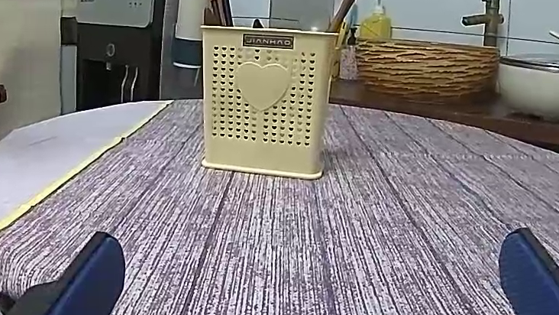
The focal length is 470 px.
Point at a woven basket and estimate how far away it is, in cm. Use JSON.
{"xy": [426, 70], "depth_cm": 104.8}
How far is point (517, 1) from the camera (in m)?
1.317
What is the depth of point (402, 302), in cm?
26.4
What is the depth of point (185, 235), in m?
0.336
